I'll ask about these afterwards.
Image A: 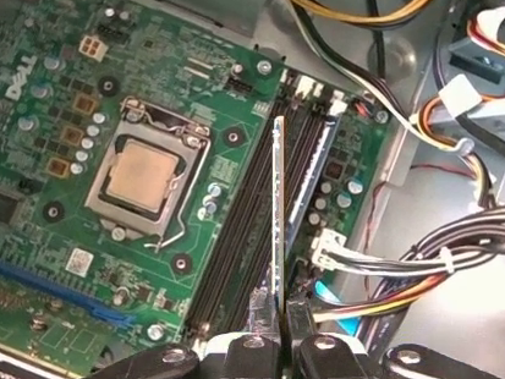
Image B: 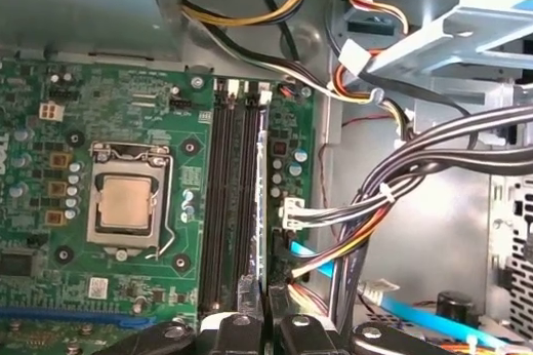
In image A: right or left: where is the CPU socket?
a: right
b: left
b
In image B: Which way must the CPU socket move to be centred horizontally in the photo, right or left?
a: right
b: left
a
